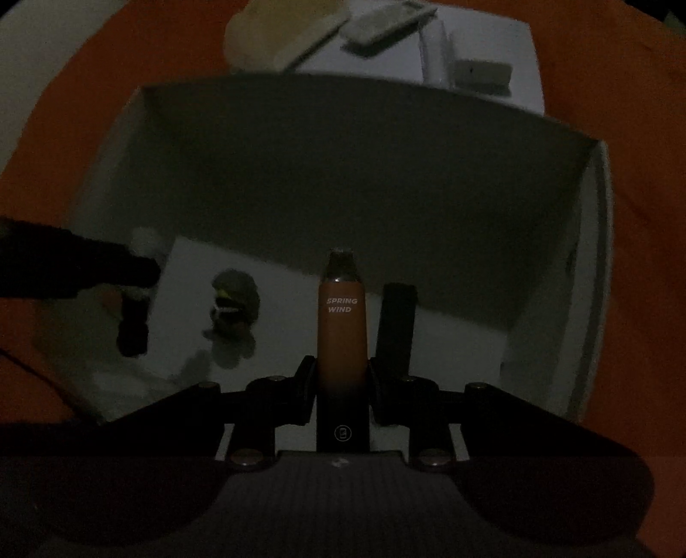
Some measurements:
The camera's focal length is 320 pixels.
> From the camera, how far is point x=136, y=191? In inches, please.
8.9 in.
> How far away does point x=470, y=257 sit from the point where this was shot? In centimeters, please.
23.8 cm.
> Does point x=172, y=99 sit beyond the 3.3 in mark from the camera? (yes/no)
Yes.
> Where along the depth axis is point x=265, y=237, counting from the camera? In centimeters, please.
26.9 cm.
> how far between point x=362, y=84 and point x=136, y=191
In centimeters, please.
21.1 cm.
